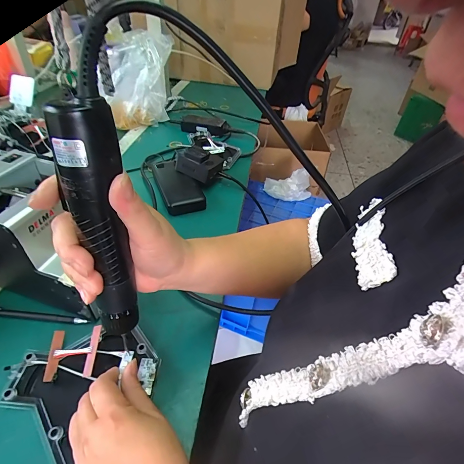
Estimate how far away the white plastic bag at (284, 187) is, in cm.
125.1
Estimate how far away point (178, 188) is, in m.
0.577
